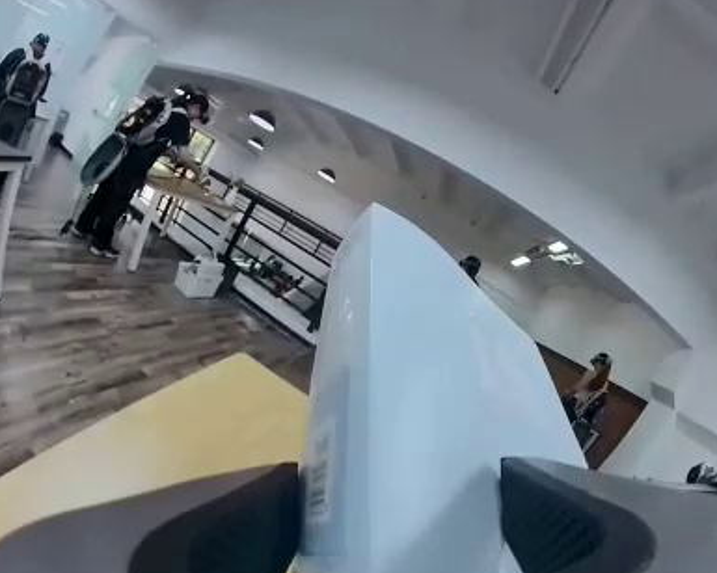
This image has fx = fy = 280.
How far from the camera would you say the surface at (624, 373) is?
Approx. 280.2cm.
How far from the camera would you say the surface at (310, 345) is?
Approx. 273.7cm.
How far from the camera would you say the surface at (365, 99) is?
Approx. 269.6cm.
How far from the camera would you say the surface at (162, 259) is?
Approx. 275.9cm.
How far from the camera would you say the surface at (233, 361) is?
Approx. 60.5cm.
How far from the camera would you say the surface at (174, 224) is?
Approx. 357.7cm.
